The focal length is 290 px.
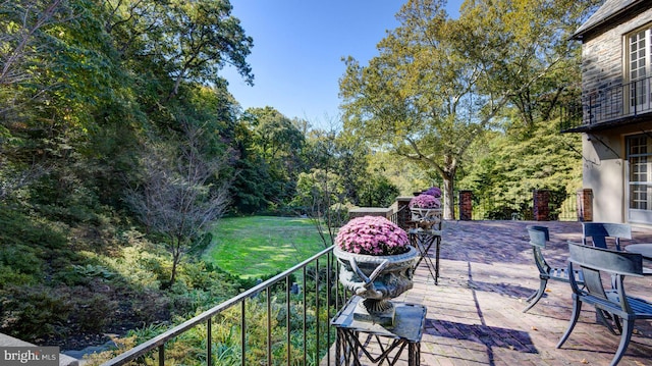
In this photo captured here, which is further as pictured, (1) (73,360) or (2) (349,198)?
(2) (349,198)

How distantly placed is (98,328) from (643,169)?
12.3 meters

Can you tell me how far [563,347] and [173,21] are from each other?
50.0 feet

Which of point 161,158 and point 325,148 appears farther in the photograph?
point 161,158

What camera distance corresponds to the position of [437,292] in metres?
3.61

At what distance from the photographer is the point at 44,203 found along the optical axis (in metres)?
8.16

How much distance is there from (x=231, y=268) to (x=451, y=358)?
827 centimetres

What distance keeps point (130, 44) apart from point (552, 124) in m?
17.6

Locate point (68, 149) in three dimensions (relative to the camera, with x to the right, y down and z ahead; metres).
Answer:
(-7.54, -0.99, 8.42)

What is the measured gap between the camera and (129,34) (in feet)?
38.1

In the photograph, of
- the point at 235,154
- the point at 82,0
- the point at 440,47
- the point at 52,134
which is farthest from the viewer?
the point at 235,154

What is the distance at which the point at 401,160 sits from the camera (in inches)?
538

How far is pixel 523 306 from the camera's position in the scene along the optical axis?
313 cm

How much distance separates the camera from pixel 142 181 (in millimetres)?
9781

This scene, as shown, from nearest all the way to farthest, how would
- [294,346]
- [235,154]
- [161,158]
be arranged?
[294,346]
[161,158]
[235,154]

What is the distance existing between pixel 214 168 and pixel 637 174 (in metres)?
12.4

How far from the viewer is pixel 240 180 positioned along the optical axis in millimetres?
21156

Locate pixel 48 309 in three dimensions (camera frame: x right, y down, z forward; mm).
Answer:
(-4460, 2030, 4613)

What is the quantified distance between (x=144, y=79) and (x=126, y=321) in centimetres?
960

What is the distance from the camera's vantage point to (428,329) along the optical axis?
106 inches

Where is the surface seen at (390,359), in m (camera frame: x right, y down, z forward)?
(0.52, 1.42, 2.31)

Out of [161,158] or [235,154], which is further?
[235,154]

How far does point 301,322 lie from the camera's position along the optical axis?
16.0 ft
